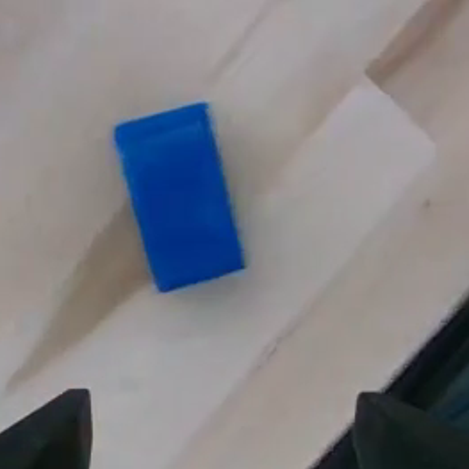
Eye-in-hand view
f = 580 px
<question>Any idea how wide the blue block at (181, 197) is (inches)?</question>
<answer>1.4 inches.</answer>
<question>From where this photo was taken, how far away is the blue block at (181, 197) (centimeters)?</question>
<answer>20.8 centimeters.</answer>
